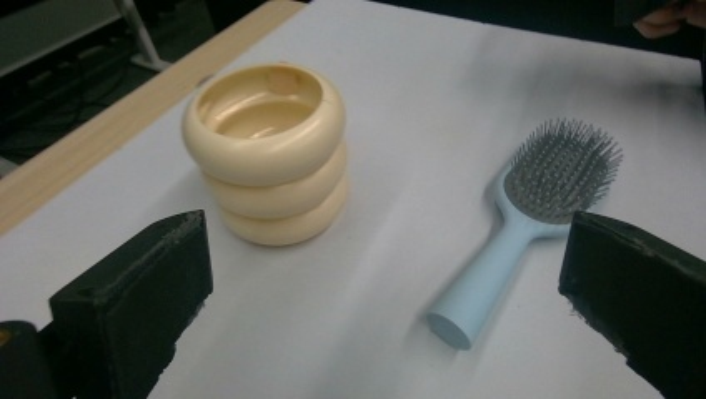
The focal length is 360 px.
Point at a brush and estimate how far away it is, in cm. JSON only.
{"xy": [551, 183], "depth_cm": 26.4}
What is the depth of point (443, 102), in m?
0.382
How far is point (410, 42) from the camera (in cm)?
45.8
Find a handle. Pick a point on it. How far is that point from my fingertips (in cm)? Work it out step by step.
Where the fingertips would meet: pixel (384, 223), depth: about 11.4 cm
Handle: pixel (460, 311), depth: about 20.9 cm
Ahead = object depth - fingertip depth = 20.9 - 11.4 = 9.5 cm
Right of the fingertips: about 5.3 cm
Down from the fingertips: about 5.8 cm
Straight-line distance = sqrt(ahead^2 + right^2 + down^2) = sqrt(9.5^2 + 5.3^2 + 5.8^2) = 12.3 cm
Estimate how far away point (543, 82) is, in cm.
40.1
